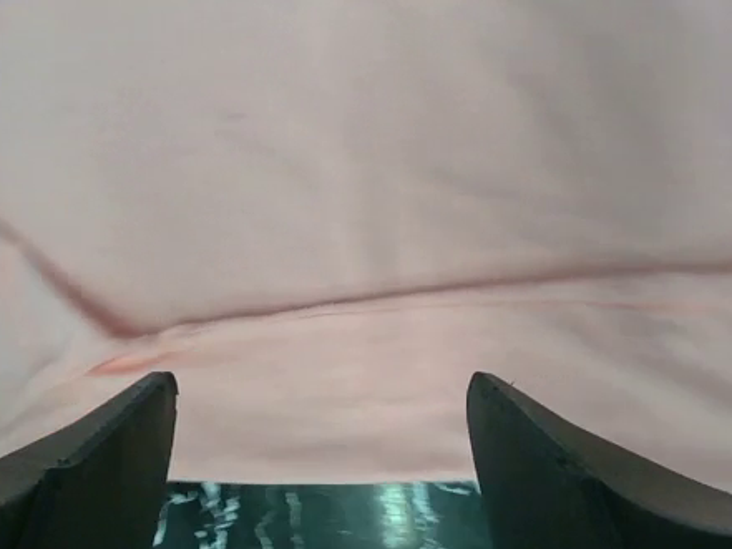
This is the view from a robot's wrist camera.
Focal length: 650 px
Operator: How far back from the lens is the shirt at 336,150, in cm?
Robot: 33.4 centimeters
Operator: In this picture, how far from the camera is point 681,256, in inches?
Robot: 11.2 inches
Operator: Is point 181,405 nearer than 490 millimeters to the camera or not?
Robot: Yes
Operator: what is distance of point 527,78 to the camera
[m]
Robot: 0.300 meters
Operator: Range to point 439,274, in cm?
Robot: 32.0 centimeters
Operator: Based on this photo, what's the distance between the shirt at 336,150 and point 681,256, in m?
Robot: 0.167 meters
